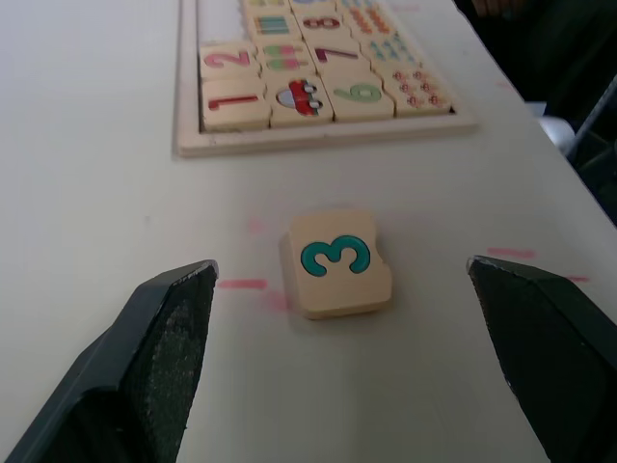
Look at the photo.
Could you estimate how far the spot at (x=207, y=96) is from the camera, in millimeters? Number only. Answer: 172
How far does the camera sit from the spot at (x=522, y=112), in millimeters? Number only. Answer: 185
From where this photo was taken, how far away is the spot at (x=308, y=72), in millimeters? Number only. Answer: 187
So how far away from us is the spot at (x=120, y=317) in this picture, in millimeters? Number only. Answer: 65
How far apart, point to point, are the spot at (x=522, y=112) and the spot at (x=491, y=142), in millimeters? Number only. Answer: 34
